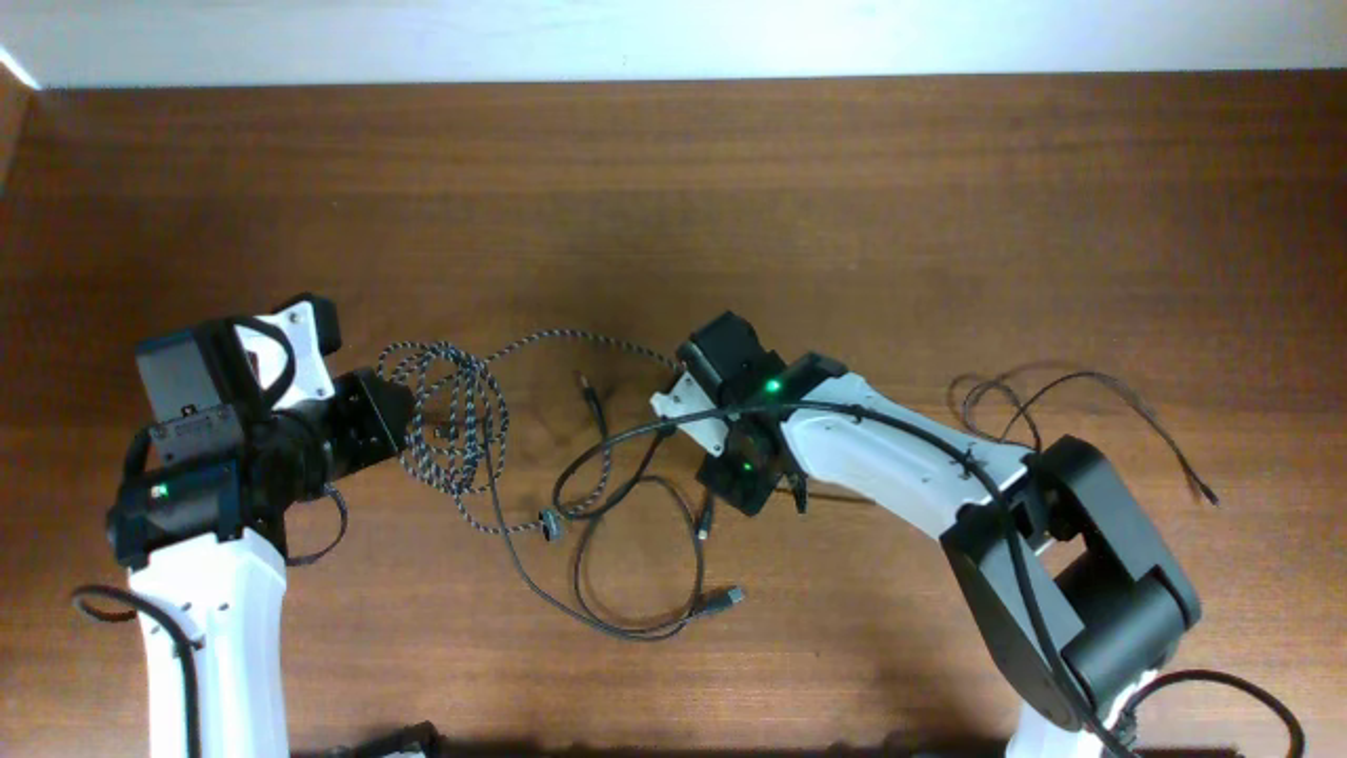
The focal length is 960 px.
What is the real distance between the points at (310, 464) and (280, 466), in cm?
6.4
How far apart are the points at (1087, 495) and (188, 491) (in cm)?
46.4
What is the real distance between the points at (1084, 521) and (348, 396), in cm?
47.5
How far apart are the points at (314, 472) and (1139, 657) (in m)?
0.50
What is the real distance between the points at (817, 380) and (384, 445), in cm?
30.2
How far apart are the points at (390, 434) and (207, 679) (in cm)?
23.7
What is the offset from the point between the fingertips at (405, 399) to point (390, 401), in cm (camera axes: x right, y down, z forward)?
-0.9, 0.1, -1.0
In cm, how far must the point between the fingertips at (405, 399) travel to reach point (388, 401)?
1.6
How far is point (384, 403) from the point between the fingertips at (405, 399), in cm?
2.0
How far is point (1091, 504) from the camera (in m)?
0.48
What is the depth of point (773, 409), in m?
0.65
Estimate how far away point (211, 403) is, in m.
0.56
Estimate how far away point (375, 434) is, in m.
0.67
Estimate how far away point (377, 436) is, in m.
0.67
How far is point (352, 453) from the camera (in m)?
0.67
